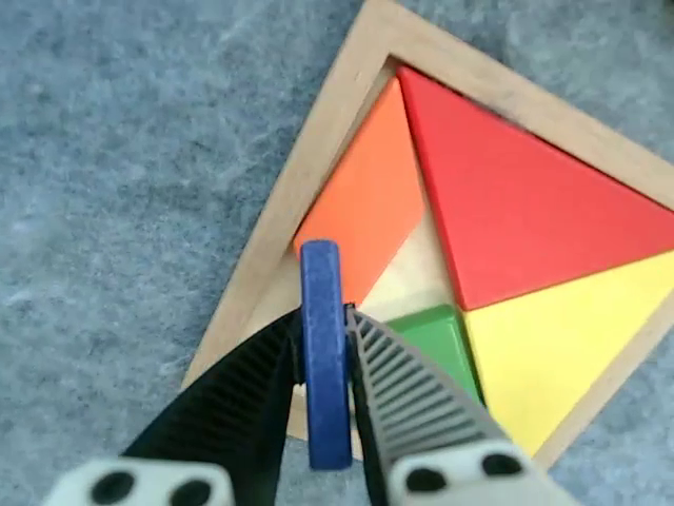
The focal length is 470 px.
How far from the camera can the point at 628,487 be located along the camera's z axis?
0.569 feet

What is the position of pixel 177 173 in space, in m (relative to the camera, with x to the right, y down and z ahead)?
(-0.043, -0.022, 0.128)

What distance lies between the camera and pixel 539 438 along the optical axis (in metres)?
0.152

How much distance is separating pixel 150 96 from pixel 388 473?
103mm

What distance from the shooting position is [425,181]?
0.122 metres

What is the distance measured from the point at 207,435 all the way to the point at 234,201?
0.216 feet

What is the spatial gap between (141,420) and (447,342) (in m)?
0.102

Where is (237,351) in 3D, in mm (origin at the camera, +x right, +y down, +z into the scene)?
(-23, 22, 109)

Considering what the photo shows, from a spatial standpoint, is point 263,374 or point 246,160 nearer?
point 263,374

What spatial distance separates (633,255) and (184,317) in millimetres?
128

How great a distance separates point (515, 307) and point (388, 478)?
76mm

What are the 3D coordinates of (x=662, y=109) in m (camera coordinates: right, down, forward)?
(0.086, -0.038, 0.125)

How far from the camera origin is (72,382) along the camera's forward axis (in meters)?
0.151

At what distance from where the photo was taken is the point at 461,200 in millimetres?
123

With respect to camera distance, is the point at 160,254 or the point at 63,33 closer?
the point at 63,33

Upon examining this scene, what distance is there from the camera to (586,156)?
120mm

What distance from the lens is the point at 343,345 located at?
0.109 meters

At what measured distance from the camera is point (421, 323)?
0.137 metres

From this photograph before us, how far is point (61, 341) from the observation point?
0.477ft
